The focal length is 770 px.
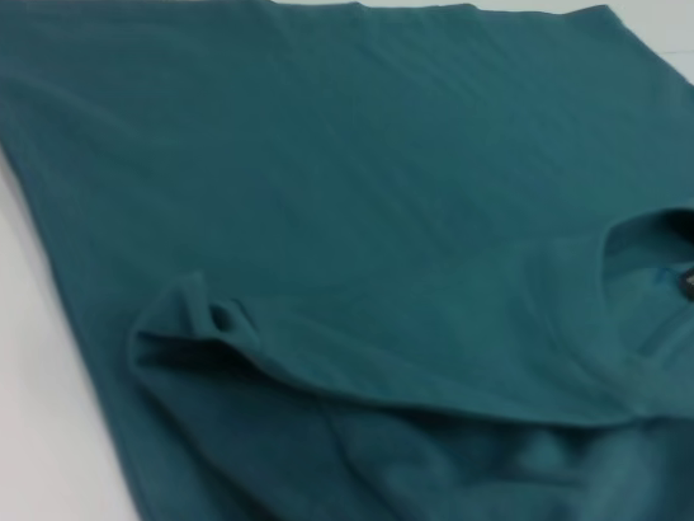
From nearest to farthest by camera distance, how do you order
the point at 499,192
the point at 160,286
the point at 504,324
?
the point at 160,286 < the point at 504,324 < the point at 499,192

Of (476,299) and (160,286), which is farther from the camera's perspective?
(476,299)

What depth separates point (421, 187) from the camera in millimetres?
398

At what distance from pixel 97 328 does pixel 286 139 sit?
0.16m

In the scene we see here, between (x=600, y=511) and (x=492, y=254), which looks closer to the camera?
(x=600, y=511)

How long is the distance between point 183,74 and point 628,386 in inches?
10.51

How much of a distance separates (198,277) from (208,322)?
0.03 meters

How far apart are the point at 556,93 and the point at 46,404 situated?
1.349 ft

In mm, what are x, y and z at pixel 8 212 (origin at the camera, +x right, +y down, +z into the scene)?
(-131, -19, 300)

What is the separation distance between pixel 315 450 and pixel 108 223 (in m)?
0.12

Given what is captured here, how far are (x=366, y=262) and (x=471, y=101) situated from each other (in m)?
0.20

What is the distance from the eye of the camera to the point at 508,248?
0.38m

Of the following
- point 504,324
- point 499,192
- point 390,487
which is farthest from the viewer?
point 499,192

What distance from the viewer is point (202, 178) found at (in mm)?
348

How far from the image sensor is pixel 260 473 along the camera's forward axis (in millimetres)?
248

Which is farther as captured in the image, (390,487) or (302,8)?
(302,8)

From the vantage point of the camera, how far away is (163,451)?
0.24 meters

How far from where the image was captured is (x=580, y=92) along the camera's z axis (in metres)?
0.55

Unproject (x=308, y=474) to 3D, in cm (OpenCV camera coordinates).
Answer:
(-1.2, 7.0, 25.4)

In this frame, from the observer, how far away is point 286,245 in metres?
0.33

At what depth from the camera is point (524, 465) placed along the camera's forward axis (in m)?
0.28

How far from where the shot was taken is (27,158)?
0.32 meters

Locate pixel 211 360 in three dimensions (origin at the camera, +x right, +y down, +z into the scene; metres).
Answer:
(-0.048, 0.035, 0.274)
